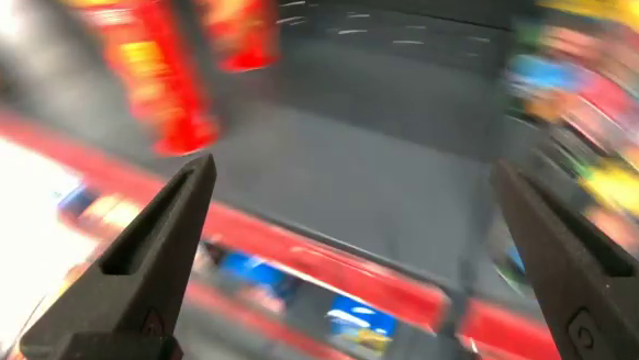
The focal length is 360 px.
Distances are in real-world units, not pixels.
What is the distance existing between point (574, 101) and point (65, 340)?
0.35 m

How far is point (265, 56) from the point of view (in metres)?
0.47

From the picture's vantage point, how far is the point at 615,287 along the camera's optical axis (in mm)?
73

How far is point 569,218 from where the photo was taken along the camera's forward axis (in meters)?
0.09

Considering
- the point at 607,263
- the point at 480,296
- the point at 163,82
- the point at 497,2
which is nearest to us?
the point at 607,263

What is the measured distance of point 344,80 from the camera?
0.44 metres

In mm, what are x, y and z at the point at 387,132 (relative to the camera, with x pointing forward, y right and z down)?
(383, 72, -51)

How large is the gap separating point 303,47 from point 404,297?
1.141ft

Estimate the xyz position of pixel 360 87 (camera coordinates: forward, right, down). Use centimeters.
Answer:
(42.9, 4.9, -11.1)

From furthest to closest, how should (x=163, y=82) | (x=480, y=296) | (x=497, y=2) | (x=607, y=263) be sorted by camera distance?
(x=497, y=2) > (x=163, y=82) > (x=480, y=296) > (x=607, y=263)

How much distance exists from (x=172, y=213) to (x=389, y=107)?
1.130 ft

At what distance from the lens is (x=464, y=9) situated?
47.5 centimetres

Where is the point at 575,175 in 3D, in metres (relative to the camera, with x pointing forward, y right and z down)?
(0.310, 0.228, -0.004)

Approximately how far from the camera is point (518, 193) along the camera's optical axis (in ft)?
0.34

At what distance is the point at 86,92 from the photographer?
0.46m

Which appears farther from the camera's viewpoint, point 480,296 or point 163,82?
point 163,82

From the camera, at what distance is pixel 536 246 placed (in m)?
0.10

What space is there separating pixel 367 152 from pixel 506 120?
15.6 centimetres

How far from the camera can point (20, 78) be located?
1.584 ft

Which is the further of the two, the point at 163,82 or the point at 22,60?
the point at 22,60

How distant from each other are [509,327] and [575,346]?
0.22m

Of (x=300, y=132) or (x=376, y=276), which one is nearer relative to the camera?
(x=376, y=276)

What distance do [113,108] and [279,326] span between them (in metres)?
0.43
